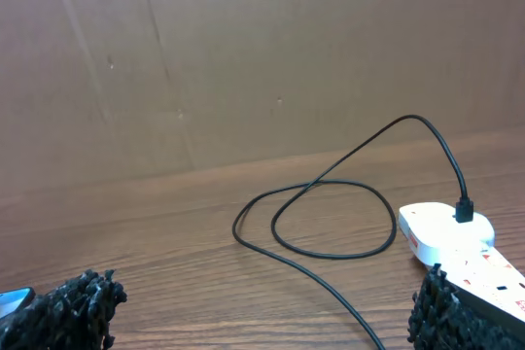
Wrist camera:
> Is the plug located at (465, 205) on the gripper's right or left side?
Right.
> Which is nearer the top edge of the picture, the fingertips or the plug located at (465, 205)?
The plug located at (465, 205) is closer to the top edge than the fingertips.
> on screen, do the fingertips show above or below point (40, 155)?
In the photo, the fingertips are below point (40, 155).
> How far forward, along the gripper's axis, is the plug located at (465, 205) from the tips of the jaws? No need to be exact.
Close to 0.18 meters.
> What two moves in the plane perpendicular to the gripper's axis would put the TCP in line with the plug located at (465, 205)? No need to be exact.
Move the gripper 0.18 meters right and 0.07 meters down.
